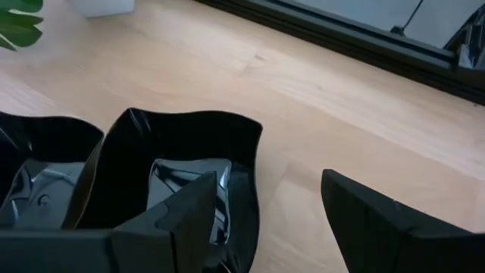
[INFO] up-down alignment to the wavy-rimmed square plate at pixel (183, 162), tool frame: Down: 20 millimeters
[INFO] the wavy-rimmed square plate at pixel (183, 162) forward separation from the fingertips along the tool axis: 58 millimeters
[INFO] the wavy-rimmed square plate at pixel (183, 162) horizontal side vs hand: Left
